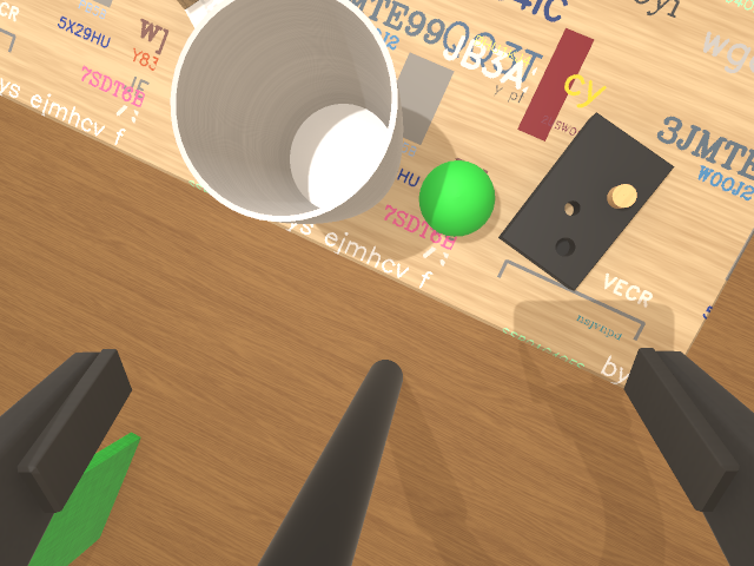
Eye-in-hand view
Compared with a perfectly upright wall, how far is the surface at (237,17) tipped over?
1°
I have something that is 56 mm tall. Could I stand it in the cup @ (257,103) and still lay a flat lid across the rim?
yes
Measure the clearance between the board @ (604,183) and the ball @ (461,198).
12 mm
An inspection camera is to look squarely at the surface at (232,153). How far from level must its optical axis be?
4°
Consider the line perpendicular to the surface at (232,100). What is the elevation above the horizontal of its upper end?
3°
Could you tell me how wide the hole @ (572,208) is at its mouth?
8 mm
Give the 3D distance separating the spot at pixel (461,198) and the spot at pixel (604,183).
80 mm
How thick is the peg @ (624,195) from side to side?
12 mm
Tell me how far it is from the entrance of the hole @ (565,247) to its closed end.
12 mm
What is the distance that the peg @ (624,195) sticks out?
8 mm
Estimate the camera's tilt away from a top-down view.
8°
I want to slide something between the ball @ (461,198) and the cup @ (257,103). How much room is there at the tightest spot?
14 mm
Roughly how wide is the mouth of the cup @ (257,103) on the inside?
79 mm
